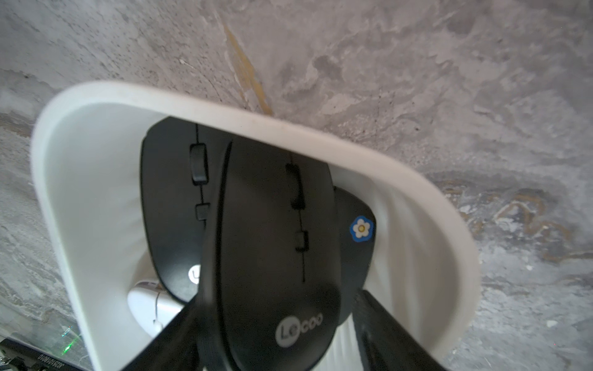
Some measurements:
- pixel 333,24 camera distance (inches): 3.9
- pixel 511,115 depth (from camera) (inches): 3.8
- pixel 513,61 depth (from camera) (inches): 3.5
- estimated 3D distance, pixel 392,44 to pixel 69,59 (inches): 7.6
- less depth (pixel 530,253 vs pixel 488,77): pixel 488,77
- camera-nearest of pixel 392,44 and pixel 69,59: pixel 392,44
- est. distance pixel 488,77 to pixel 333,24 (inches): 2.9
